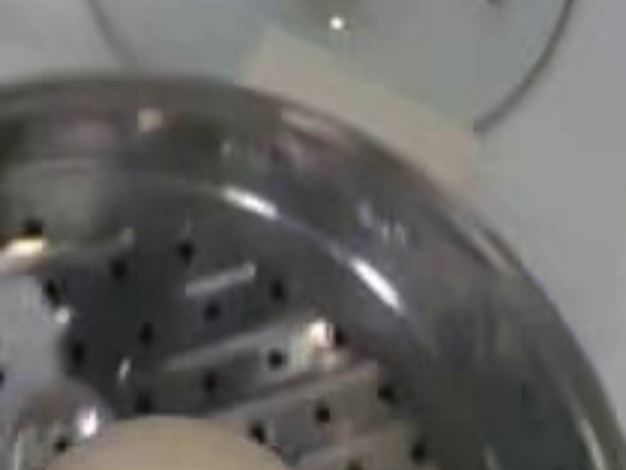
Measure how much further back point <621, 175> is relative to point <339, 435>. Report lengths in centimetres. Answer: My estimate is 23.2 centimeters.
Verify: point <543, 94> has smaller depth from the camera than point <543, 402>. Write 1 for yes and 0 for no. Answer: 0
Point <435, 270> closer than 20 centimeters to the lens? Write 1 for yes and 0 for no. Answer: 0
What's the distance from my viewpoint to point <10, 342> in centimetres? Answer: It's roughly 32.9 centimeters from the lens.
